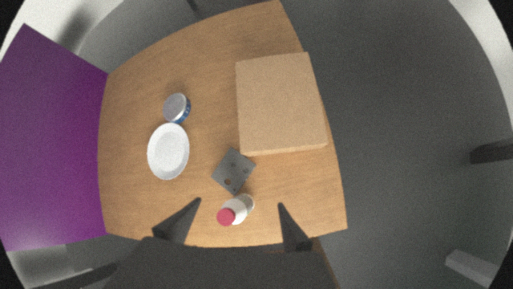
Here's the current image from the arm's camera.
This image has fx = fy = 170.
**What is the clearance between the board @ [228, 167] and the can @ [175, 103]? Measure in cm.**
15.8 cm

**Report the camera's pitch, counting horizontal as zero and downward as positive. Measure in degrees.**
77 degrees

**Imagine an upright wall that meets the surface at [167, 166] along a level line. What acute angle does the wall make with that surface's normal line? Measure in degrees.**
1 degree

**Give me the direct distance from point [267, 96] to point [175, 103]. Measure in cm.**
25.6 cm

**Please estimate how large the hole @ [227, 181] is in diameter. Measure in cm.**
1.7 cm

